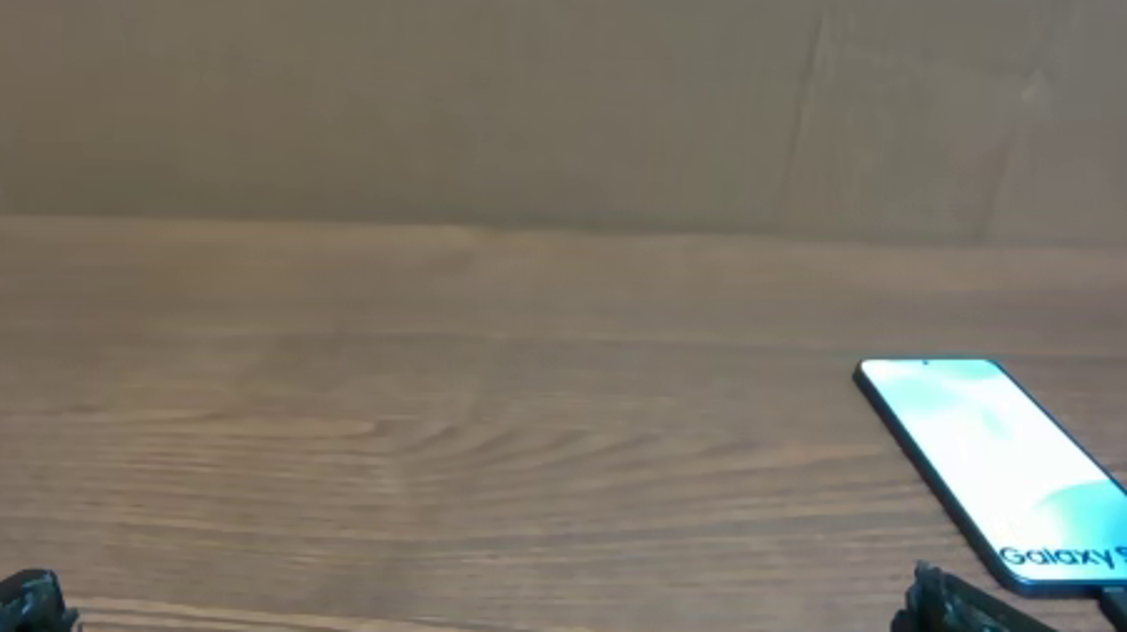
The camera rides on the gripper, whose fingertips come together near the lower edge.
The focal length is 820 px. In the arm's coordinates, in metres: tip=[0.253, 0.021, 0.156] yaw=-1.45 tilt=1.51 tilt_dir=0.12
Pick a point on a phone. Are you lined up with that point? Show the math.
Phone: at (1058, 528)
Spot straight below the gripper: below the picture
Error right in the picture ≈ 0.241 m
Error up in the picture ≈ 0.178 m
Picture right, in the arm's axes = (cos(yaw), sin(yaw)) = (cos(-1.45), sin(-1.45)) = (0.121, -0.993)
Picture up, in the arm's axes = (-sin(yaw), cos(yaw)) = (0.993, 0.121)
Move = error right * picture right + error up * picture up = 0.241 * (0.121, -0.993) + 0.178 * (0.993, 0.121) = (0.206, -0.218) m
Goal = tip + move = (0.253, 0.021) + (0.206, -0.218) = (0.459, -0.197) m
Distance to move = sqrt(0.206^2 + (-0.218)^2) = 0.300 m
Lined up (within 0.02 m)? 0.300 >= 0.02, so no
